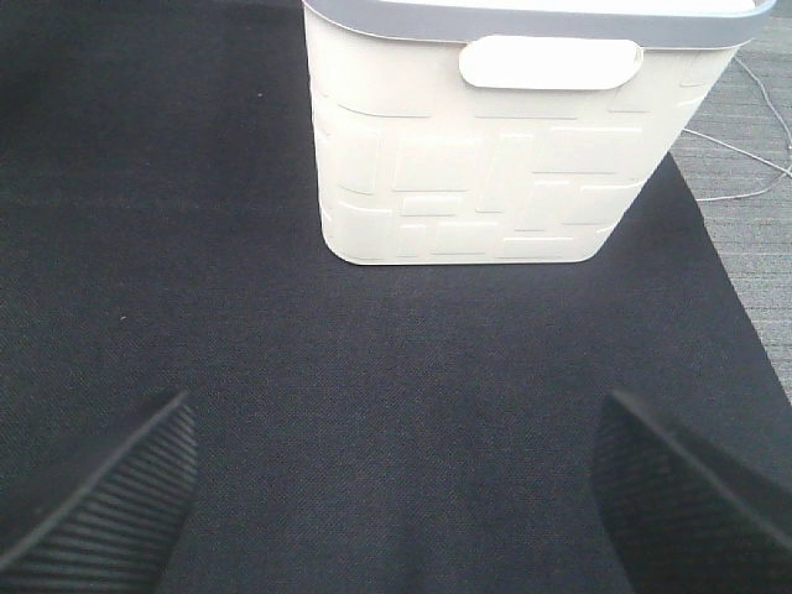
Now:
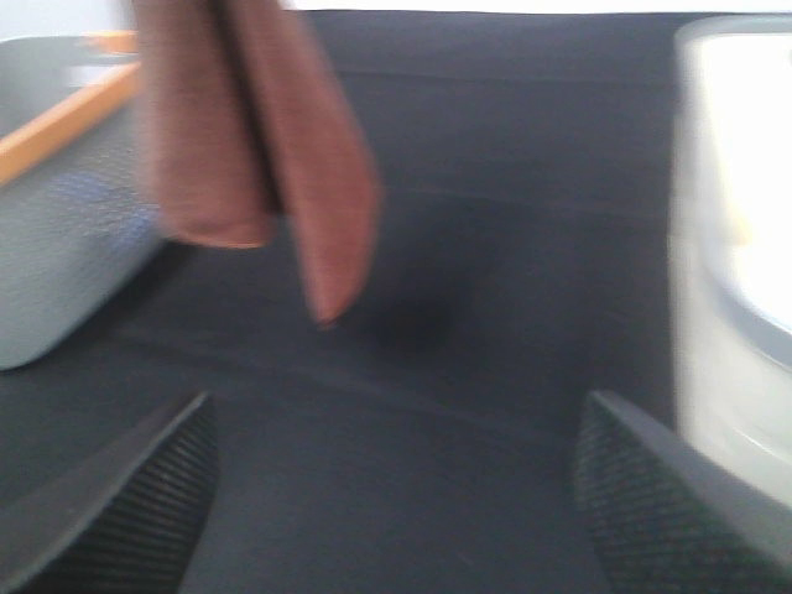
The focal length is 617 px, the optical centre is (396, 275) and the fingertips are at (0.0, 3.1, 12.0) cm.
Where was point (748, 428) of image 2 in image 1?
[336, 112]
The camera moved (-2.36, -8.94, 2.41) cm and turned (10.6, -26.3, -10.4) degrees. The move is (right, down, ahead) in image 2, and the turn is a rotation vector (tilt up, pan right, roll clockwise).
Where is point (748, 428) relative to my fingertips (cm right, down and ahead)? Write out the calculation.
Match in image 1: (336, 112)
Lens distortion: small
With the camera's turn undone = (336, 112) rotated by (-10.6, 26.3, 10.4) degrees = (648, 242)
Parallax in y = 242 - 428 = -186 px
Pixels from centre = 242 - 275 = -33 px
Depth = (focal length × move down - pixels from centre × move ahead) / parallax = (617 × (-8.94) - (-33) × 2.41) / (-186) = (-5515.98 - (-79.53)) / (-186) = -5436.45 / (-186) = 29.2 cm
Right of the camera ≈ 16.4 cm
Down from the camera ≈ 7.2 cm
From the fingertips = (right, down, depth) - fingertips = (16.4, 7.2, 29.2) - (0.0, 3.1, 12.0) = (16.4, 4.1, 17.2) cm
If I closed now, would that point be between the fingertips? no
